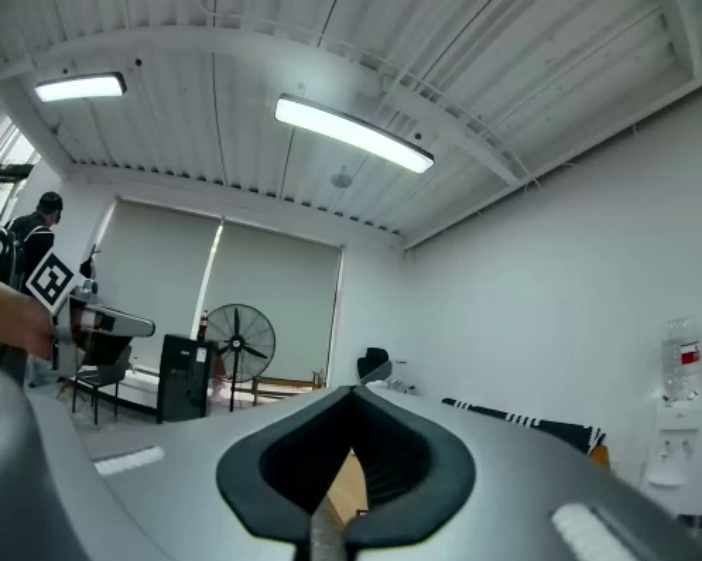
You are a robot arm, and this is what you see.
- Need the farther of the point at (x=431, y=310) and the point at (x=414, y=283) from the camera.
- The point at (x=414, y=283)
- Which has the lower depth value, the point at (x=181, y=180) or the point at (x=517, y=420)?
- The point at (x=517, y=420)
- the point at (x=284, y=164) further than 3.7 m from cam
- No
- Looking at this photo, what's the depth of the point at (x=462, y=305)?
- 2.21 m
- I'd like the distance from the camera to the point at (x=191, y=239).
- 2.40 m
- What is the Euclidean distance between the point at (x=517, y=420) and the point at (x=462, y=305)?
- 1.27 m
